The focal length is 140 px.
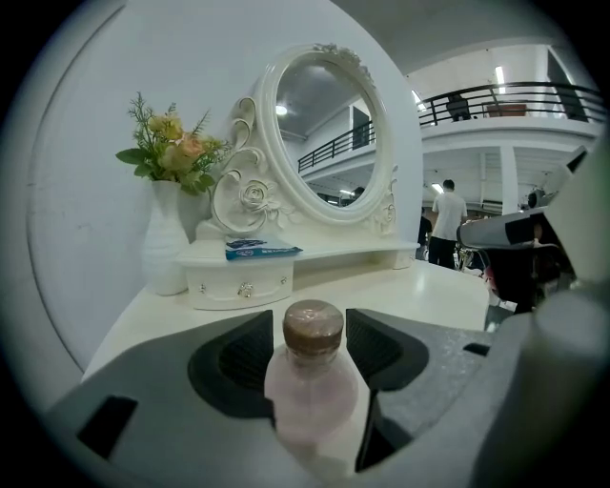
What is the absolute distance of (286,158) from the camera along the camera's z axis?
0.30 m

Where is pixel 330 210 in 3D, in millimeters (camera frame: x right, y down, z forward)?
(65, -86, 386)

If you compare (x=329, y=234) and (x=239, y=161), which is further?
(x=329, y=234)

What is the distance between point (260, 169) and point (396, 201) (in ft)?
1.89

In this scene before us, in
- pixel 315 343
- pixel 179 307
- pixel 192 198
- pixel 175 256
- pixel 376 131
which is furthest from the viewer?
pixel 376 131

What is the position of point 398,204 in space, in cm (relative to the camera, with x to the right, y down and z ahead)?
(42.8, -17.2, 58.9)

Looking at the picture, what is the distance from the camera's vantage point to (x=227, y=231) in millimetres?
276

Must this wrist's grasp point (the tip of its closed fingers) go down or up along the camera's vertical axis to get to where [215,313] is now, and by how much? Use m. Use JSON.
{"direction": "down", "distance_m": 0.055}

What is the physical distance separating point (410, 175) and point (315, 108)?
4.10 m

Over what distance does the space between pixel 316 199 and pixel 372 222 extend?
25.9 centimetres

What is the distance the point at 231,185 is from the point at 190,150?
10.8cm

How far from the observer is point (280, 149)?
0.29m

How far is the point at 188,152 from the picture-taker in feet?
0.52

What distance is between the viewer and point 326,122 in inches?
137.67

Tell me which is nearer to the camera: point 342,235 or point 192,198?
point 192,198

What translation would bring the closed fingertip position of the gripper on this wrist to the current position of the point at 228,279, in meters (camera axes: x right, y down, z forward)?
(-0.117, 0.000, 0.073)

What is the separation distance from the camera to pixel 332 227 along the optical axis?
40.9cm

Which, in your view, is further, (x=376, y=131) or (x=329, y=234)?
(x=376, y=131)

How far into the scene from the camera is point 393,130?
0.48m

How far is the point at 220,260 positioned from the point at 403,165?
2.679ft

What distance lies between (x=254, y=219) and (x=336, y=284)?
0.786 feet

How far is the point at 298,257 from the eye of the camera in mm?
231

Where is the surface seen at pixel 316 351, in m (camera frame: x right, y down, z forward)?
(0.005, 0.054, 0.061)

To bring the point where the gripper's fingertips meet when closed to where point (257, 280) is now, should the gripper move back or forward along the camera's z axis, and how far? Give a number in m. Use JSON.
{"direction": "forward", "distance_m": 0.096}

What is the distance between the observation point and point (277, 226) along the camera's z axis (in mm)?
333

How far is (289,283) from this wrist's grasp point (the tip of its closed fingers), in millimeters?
144

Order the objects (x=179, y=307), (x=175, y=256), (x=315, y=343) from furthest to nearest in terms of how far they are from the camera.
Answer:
1. (x=175, y=256)
2. (x=179, y=307)
3. (x=315, y=343)
